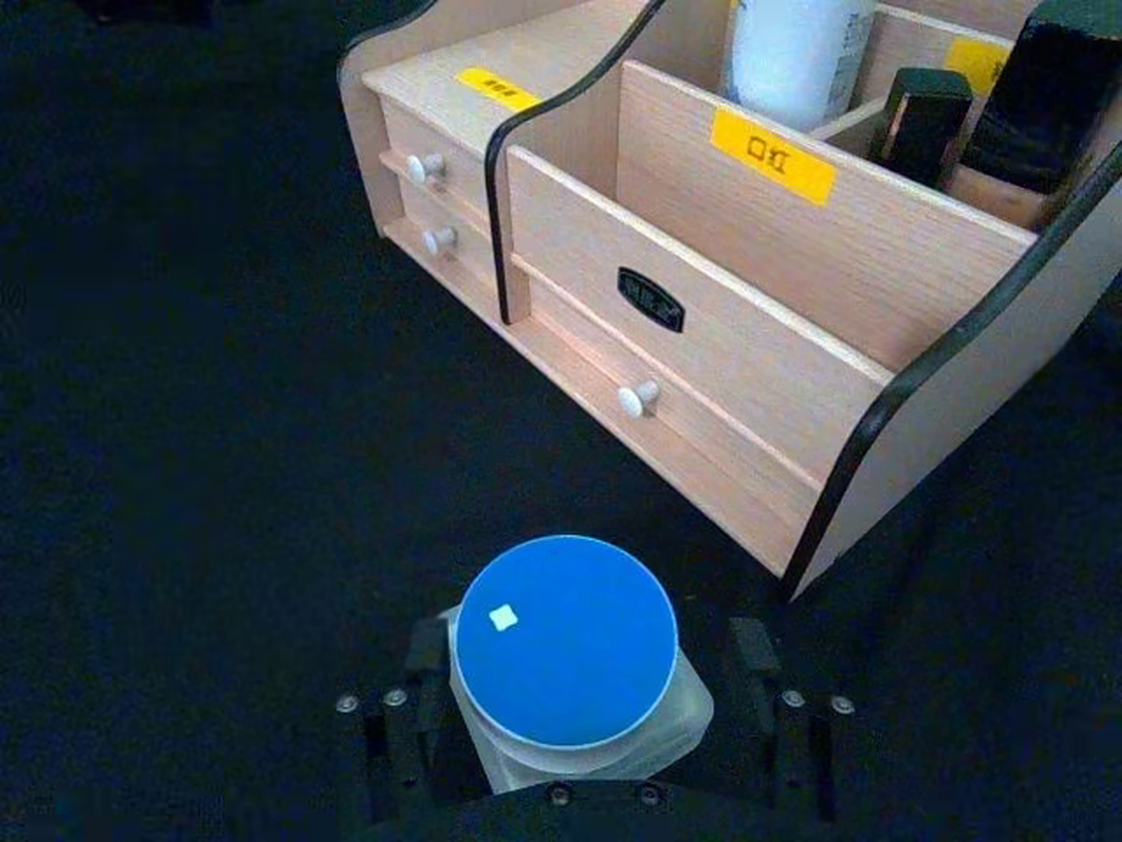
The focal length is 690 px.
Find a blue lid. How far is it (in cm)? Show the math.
Location: (567, 632)
Opposite edges: (456, 642), (677, 642)
Size in pixels = 677 - 456 = 221 px
Physical size ~ 5.3 cm
Depth = focal length * physical size / size in pixels = 690 * 5.3 / 221 = 16.5 cm
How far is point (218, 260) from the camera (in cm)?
36.2
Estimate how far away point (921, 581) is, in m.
0.230
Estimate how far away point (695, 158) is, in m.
0.256
